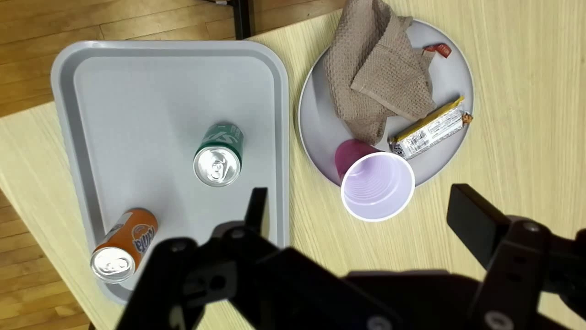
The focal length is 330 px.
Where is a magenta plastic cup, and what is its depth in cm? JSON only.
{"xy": [377, 179], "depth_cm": 48.2}
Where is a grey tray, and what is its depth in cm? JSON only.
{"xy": [143, 92], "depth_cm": 45.5}
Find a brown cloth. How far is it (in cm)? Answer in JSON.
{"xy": [377, 74], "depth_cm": 41.4}
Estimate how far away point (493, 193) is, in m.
0.573
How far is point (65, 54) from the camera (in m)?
0.420
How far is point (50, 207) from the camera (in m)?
0.495
